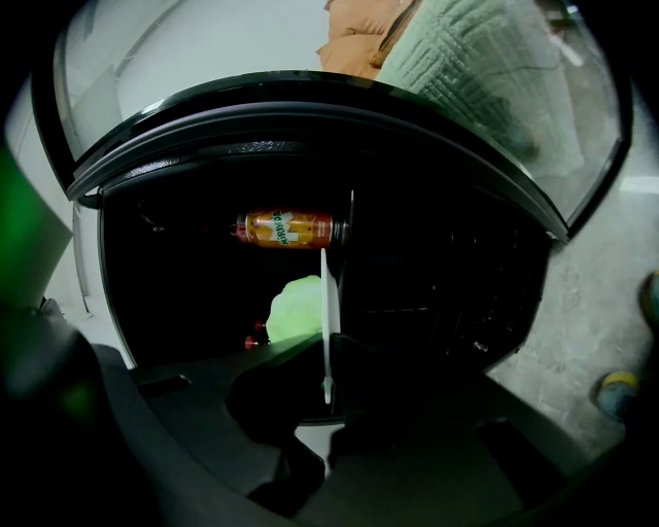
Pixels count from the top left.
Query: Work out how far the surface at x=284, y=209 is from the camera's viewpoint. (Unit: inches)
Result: Approximately 7 inches
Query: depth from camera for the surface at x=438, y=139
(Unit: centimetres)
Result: Approximately 7 centimetres
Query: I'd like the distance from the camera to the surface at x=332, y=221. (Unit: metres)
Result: Approximately 0.19 metres
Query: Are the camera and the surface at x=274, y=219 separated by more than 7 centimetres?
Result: Yes
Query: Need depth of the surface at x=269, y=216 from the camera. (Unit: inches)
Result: Approximately 7 inches
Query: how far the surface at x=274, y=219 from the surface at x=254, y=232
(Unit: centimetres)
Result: Approximately 3 centimetres
